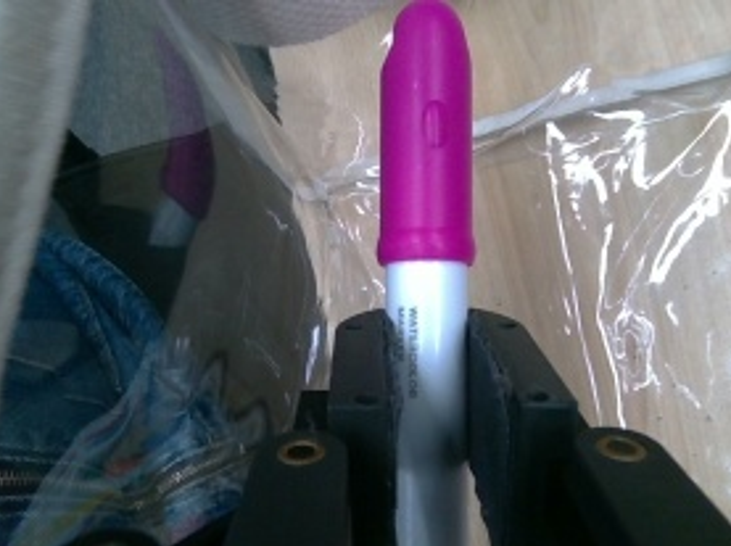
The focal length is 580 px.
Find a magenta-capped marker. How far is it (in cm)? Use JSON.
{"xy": [426, 72], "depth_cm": 10.8}
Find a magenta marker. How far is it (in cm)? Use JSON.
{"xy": [426, 243], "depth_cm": 10.4}
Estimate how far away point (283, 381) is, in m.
0.274
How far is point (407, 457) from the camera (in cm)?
10.1
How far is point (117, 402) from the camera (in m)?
0.288
